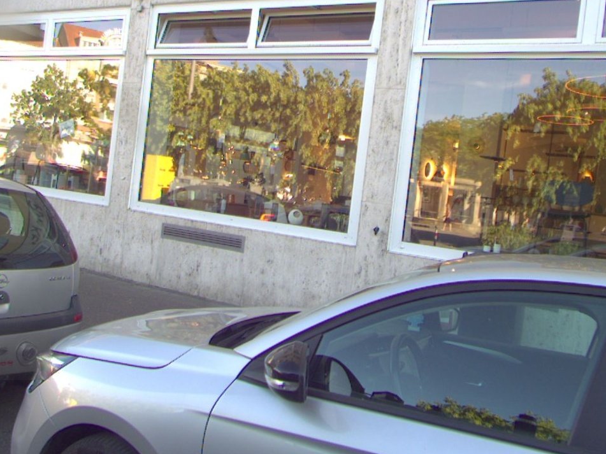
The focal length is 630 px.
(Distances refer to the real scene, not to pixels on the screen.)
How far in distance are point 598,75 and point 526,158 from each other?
42.9ft

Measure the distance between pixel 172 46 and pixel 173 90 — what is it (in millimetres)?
743

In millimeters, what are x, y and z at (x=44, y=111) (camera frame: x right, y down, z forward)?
(-4636, -1985, 10998)

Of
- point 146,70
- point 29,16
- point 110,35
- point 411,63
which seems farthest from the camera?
point 110,35

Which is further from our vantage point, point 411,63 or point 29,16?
point 29,16

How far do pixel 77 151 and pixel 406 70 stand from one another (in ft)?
16.4

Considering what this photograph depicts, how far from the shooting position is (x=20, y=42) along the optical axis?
10.4 m

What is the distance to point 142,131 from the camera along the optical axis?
320 inches

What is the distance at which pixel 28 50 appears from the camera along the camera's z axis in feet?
34.7

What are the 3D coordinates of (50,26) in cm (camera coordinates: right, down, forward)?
(-373, -285, 902)

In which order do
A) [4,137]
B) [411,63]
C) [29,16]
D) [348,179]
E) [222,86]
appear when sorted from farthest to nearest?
1. [348,179]
2. [222,86]
3. [4,137]
4. [29,16]
5. [411,63]

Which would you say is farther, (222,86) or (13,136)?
(222,86)

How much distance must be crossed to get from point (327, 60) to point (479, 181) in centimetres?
540

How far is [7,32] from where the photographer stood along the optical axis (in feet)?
33.2

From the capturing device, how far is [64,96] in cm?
1134

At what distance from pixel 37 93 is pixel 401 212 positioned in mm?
7489

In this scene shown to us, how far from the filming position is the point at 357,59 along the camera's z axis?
6.69 meters

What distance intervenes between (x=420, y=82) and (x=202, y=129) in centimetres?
1420

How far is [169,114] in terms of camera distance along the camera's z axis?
8518 millimetres

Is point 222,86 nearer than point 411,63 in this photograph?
No

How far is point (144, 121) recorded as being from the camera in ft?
26.7

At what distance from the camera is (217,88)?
17.2 metres

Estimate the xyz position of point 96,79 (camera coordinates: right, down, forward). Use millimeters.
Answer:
(-5128, -3515, 15258)
